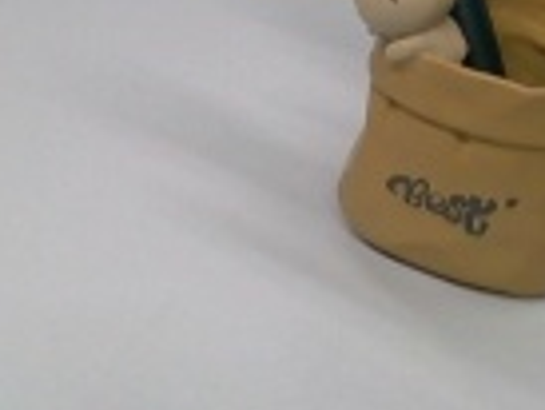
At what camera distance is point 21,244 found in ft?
0.98

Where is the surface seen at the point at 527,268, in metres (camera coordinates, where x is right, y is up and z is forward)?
(0.076, -0.018, 0.271)

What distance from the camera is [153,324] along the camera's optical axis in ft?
0.89

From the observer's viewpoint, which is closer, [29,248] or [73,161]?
[29,248]

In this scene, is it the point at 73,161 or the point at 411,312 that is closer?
the point at 411,312

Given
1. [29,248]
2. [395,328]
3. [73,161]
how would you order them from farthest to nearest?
[73,161] > [29,248] > [395,328]

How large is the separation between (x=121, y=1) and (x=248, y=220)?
0.635 ft

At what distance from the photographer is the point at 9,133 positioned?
354mm

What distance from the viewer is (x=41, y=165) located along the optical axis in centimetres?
33.6

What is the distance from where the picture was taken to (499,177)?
252 mm

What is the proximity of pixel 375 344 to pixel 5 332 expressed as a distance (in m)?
0.11

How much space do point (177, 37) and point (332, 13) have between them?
3.14 inches

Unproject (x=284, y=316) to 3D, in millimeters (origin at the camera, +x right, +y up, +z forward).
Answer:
(3, -34, 274)

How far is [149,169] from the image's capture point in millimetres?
334

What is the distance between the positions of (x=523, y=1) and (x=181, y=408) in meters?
0.17

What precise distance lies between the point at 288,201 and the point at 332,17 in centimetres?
14.7

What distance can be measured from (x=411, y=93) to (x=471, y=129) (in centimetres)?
2.0

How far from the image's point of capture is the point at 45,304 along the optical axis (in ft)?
0.91

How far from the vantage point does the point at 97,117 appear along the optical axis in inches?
14.27

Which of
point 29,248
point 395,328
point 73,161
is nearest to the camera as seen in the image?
point 395,328

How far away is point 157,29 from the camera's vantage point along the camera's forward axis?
1.392 feet

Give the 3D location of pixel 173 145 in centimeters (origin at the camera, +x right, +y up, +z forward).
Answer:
(-4.1, 2.4, 34.6)
